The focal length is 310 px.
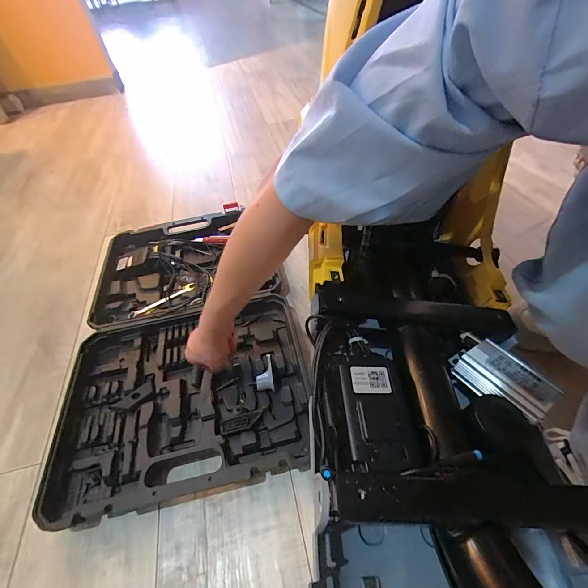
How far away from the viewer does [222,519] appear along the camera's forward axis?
0.451 metres

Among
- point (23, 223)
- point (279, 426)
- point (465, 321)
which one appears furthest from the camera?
point (23, 223)

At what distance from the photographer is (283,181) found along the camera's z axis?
0.916ft

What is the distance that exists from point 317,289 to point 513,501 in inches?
9.55

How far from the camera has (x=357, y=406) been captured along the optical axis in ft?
0.892

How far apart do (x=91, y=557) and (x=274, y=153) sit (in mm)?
1341

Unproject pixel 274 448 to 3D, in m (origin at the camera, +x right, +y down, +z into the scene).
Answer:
(-0.031, 0.245, 0.496)

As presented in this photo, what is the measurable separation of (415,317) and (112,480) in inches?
19.95

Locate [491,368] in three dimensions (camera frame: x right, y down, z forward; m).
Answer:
(0.201, 0.076, 0.319)

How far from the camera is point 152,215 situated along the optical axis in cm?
98.0

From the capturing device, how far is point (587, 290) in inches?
9.01

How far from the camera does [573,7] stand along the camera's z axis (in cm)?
12.8

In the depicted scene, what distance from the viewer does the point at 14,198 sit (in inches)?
44.35

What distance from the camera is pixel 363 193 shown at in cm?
25.4

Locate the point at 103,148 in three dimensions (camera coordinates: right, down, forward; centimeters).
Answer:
(-73.0, -55.7, 119.9)

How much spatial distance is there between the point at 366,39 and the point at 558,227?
24.6 centimetres

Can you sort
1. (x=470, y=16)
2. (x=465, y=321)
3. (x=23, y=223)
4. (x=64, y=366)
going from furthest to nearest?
(x=23, y=223) > (x=64, y=366) > (x=465, y=321) > (x=470, y=16)

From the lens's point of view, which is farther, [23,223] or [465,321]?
[23,223]

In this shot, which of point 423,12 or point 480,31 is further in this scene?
point 423,12

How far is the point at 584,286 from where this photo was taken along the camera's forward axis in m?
0.232

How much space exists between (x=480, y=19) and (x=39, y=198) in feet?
4.722

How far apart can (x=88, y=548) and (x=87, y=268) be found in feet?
2.185

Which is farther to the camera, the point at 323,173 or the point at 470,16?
the point at 323,173
